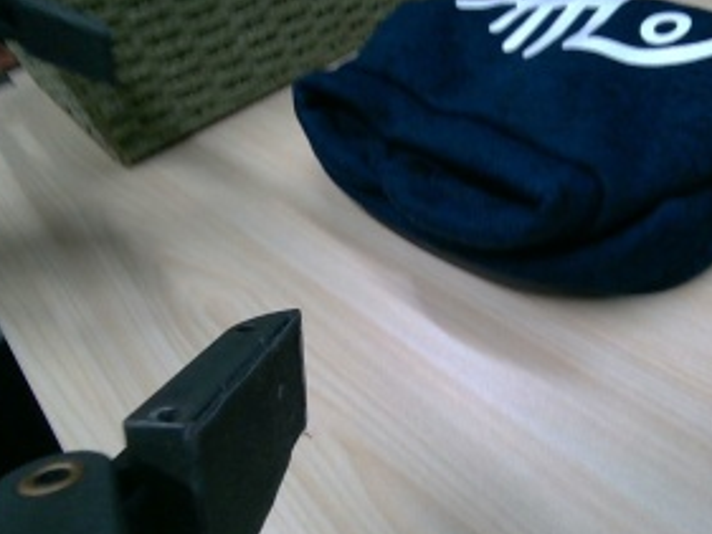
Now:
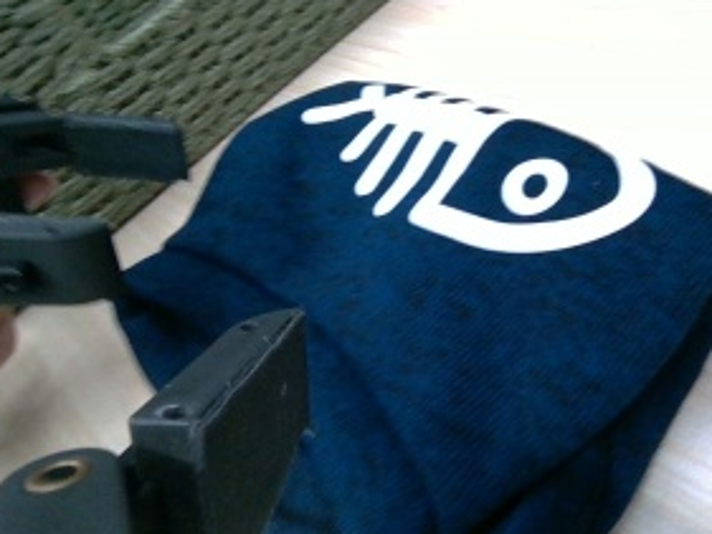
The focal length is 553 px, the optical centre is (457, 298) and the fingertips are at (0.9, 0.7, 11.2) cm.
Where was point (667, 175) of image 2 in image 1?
out of view
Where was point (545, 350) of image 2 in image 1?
[679, 113]
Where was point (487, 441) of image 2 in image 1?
[638, 155]
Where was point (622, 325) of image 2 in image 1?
out of view
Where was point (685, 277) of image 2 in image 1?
out of view
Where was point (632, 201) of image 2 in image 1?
out of view
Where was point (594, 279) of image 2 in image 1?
out of view
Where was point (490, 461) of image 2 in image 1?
[642, 166]
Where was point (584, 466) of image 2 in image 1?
[703, 198]
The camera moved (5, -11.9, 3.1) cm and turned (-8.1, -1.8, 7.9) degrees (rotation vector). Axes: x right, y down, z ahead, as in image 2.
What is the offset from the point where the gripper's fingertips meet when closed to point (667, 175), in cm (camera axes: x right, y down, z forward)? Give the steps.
Same point in image 1: out of view, so can't triangulate
Depth ≈ 16.7 cm
Right of the camera = (x - centre x) × depth / focal length = (667 - 457) × 16.7 / 553 = 6.3 cm
Down from the camera = (y - centre y) × depth / focal length = (175 - 298) × 16.7 / 553 = -3.7 cm
From the fingertips = (right, down, depth) - fingertips = (6.3, -3.7, 16.7) - (0.9, 0.7, 11.2) = (5.4, -4.4, 5.5) cm
Between the fingers? no
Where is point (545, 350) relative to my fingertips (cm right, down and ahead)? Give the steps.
Same point in image 1: (679, 113)
Lens distortion: small
With the camera's turn undone = (679, 113) rotated by (8.1, 1.8, -7.9) degrees = (679, -15)
Shift in y = -15 - 350 = -365 px
Pixels from centre = -15 - 298 = -313 px
Depth = (focal length × move down - pixels from centre × move ahead) / shift = (553 × (-11.9) - (-313) × 3.1) / (-365) = (-6580.7 - (-970.3)) / (-365) = -5610.4 / (-365) = 15.4 cm
Right of the camera = (x - centre x) × depth / focal length = (545 - 457) × 15.4 / 553 = 2.5 cm
Down from the camera = (y - centre y) × depth / focal length = (350 - 298) × 15.4 / 553 = 1.4 cm
From the fingertips = (right, down, depth) - fingertips = (2.5, 1.4, 15.4) - (0.9, 0.7, 11.2) = (1.6, 0.7, 4.2) cm
Between the fingers? no
